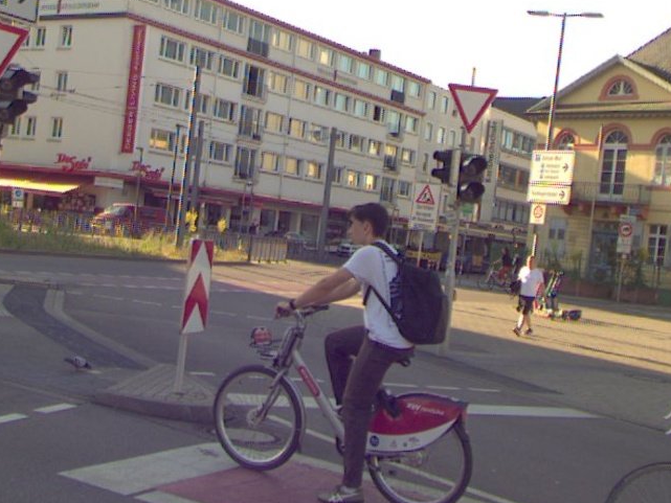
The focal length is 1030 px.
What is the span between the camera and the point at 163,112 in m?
64.8

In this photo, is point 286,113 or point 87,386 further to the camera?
point 286,113

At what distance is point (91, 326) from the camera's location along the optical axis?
544 inches

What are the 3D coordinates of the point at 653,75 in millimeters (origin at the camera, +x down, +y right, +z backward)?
(-8196, 15147, -51432)

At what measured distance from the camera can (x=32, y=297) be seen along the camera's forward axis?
16.8m

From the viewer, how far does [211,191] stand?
67208 millimetres

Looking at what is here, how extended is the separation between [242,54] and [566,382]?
5826 cm

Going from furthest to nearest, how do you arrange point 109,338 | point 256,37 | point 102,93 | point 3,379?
point 256,37 → point 102,93 → point 109,338 → point 3,379

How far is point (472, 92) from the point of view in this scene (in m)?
16.3

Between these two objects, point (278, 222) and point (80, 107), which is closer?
point (80, 107)

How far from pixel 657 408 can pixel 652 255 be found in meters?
39.9

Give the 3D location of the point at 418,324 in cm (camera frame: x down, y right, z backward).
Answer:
(41, 47, -613)

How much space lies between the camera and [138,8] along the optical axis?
61940mm

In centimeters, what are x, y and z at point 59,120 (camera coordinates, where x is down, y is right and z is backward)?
(-795, -1756, -6393)

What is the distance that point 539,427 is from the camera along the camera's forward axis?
425 inches

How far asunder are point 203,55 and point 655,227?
31.5 metres

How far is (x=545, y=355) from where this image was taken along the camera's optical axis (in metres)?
19.7

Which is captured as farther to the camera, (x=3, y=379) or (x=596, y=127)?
(x=596, y=127)

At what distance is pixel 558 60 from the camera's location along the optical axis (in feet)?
106

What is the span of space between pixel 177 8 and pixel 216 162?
10510mm

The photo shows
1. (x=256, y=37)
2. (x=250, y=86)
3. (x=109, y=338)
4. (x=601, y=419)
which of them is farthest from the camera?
(x=250, y=86)

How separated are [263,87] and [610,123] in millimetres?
28609

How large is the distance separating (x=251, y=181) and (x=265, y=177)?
1.38 m
